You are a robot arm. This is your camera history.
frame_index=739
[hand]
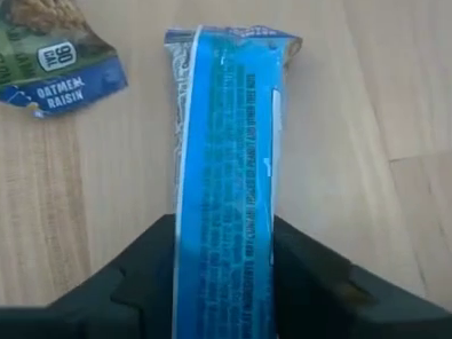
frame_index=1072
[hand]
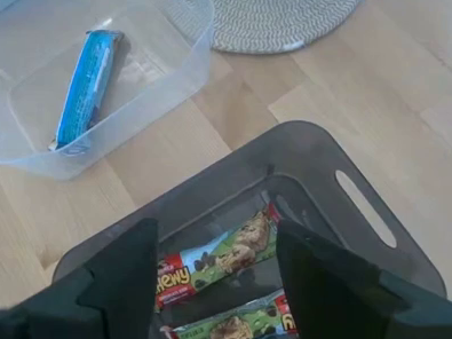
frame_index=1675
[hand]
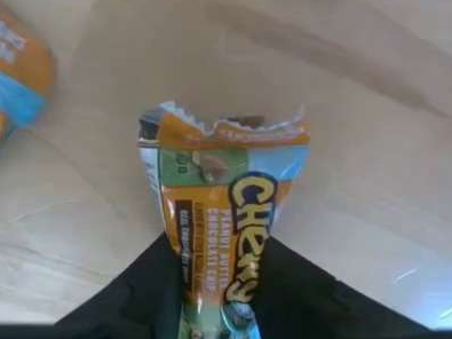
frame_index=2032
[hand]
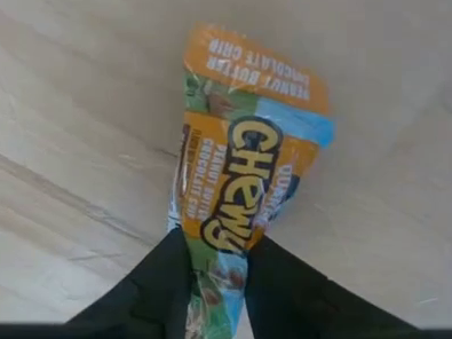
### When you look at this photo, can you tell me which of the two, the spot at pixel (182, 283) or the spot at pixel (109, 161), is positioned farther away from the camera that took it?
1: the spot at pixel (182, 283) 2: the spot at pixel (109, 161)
2

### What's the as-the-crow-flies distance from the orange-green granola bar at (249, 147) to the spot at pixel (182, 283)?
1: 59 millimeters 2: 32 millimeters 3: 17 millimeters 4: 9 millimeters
2

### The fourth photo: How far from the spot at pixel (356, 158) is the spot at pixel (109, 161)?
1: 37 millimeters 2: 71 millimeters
2

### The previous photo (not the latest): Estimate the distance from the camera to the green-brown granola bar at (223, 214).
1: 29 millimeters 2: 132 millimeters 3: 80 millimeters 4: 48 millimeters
3

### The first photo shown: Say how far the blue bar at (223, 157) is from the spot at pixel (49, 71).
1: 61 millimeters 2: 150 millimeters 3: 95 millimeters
1

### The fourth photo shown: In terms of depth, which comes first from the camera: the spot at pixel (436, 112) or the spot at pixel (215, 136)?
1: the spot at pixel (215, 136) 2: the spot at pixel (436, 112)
1

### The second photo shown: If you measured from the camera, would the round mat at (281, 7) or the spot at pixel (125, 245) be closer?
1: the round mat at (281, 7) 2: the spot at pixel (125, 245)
2

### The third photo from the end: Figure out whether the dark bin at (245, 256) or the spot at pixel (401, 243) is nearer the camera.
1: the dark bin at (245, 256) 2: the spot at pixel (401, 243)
2

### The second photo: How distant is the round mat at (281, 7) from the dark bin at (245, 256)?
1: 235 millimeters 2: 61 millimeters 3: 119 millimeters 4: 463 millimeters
1

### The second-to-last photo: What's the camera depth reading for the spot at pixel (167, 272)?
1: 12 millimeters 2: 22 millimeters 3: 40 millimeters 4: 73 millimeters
4

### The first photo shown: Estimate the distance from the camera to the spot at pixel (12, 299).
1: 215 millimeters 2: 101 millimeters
2

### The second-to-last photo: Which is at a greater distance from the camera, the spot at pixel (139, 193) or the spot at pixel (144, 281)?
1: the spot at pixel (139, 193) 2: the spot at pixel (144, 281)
1

